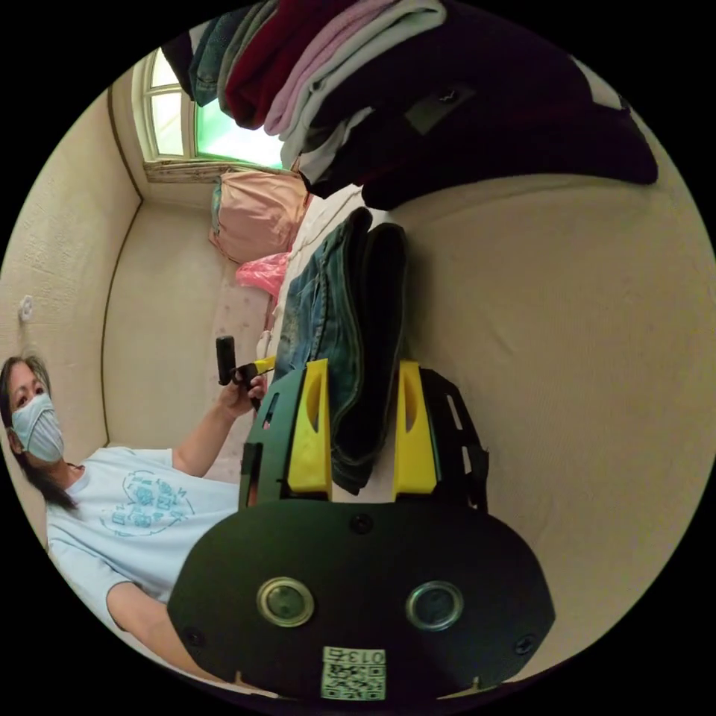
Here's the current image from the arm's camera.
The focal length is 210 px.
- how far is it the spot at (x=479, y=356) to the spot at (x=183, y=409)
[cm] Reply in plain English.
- Roughly 316.9 cm.
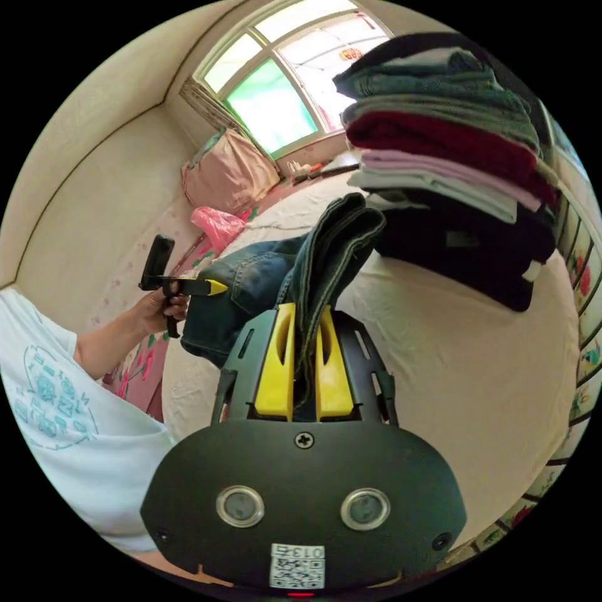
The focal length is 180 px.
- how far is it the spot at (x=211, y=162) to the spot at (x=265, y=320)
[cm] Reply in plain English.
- Roughly 225.4 cm.
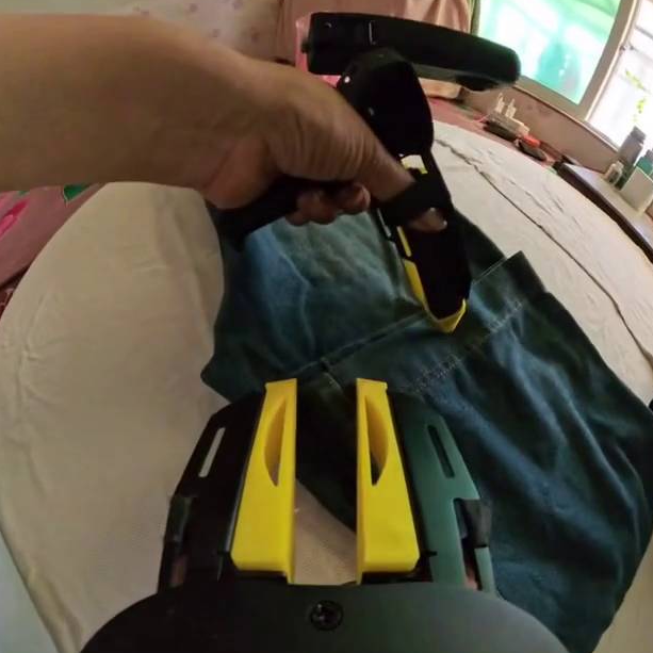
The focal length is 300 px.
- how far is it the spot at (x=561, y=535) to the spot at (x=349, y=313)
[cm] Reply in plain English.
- Roughly 24.3 cm.
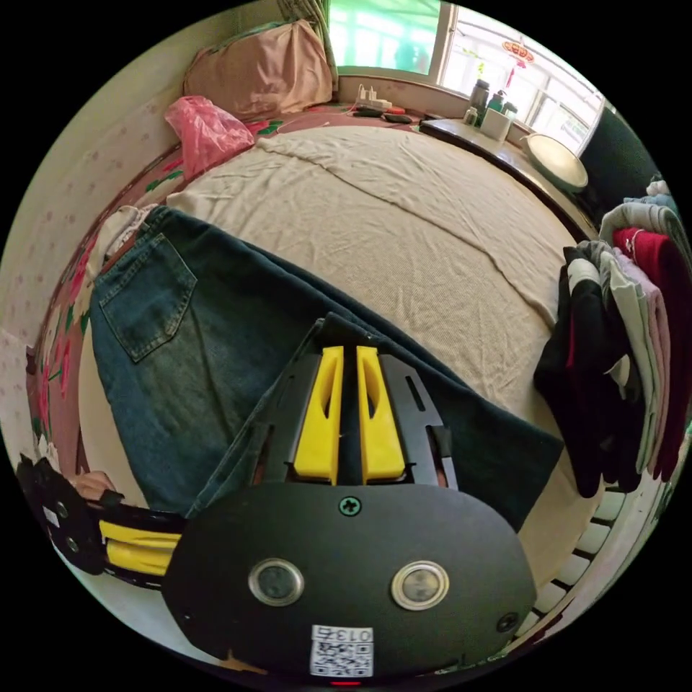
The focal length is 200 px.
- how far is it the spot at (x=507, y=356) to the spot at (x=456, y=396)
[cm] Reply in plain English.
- Roughly 12.0 cm.
